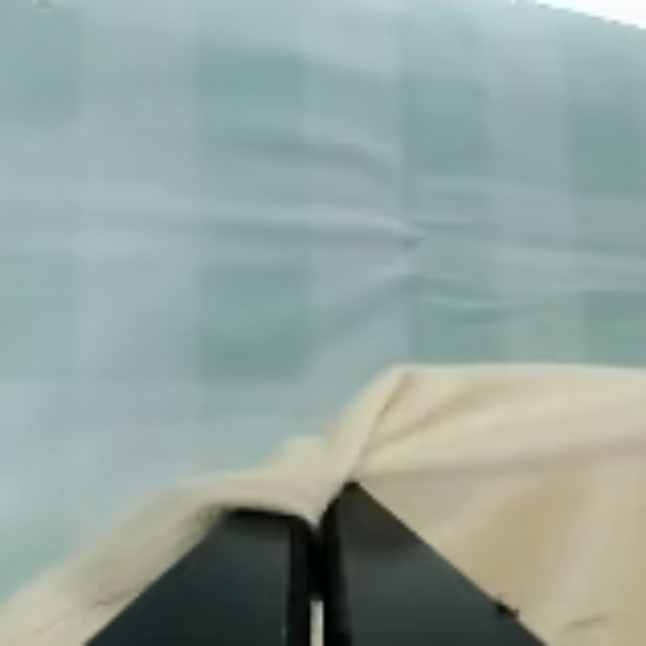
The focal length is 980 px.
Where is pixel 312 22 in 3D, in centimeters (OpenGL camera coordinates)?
(-0.4, 10.7, -35.2)

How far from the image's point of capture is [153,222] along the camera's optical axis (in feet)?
1.025

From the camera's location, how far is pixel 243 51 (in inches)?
13.29

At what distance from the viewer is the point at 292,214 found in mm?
334

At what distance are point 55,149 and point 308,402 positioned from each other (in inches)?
4.43

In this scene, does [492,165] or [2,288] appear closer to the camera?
[2,288]

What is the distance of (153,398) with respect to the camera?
0.301m

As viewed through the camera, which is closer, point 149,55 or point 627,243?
point 149,55

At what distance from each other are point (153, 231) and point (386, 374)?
9.2 cm

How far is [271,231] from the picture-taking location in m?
0.329

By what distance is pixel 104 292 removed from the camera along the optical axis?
30.1cm

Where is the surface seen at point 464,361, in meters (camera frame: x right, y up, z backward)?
(0.051, -0.014, -0.352)

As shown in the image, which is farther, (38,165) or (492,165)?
(492,165)

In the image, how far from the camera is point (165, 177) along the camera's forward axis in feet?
1.040

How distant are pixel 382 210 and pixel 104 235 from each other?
10.0cm

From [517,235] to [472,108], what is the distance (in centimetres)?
5.1

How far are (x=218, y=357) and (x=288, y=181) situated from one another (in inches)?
2.63

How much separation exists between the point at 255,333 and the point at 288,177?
5.6 cm

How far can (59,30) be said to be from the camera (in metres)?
0.311

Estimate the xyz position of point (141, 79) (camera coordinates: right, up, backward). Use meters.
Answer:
(-0.059, 0.079, -0.320)

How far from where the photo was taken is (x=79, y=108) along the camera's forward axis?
0.309m
